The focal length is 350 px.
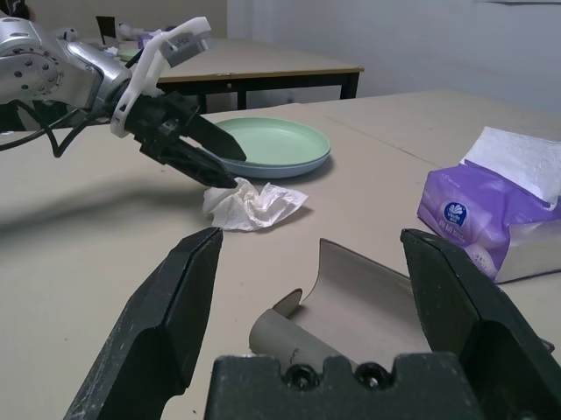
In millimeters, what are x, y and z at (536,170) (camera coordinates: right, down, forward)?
(233, -34, 308)

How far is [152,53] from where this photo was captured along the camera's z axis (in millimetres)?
309

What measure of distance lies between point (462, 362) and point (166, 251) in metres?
0.28

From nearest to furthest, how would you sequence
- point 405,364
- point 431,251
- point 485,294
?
point 405,364, point 485,294, point 431,251

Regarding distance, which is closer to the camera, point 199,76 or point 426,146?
point 426,146

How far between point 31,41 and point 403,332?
0.36m

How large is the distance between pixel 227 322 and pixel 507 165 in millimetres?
302

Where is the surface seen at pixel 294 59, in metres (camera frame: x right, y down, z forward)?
(0.076, -0.643, 1.493)

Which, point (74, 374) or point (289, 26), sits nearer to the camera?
point (74, 374)

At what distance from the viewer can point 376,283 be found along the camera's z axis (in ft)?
0.81

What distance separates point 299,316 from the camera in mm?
254

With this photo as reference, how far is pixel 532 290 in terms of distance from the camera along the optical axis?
30.0cm

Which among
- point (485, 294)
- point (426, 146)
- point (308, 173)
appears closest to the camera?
point (485, 294)

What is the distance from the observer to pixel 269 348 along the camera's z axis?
0.710 ft

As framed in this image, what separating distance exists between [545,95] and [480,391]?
154.7 cm

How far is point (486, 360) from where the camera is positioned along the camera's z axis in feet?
0.25

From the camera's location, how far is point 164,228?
0.34m

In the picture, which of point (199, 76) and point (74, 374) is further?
point (199, 76)

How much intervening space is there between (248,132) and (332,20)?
1695 mm

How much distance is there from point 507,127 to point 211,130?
0.72 meters

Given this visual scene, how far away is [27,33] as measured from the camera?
10.57 inches

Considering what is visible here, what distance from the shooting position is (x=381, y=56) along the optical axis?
175.3cm

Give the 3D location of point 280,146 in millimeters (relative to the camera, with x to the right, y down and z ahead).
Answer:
(5, -95, 535)
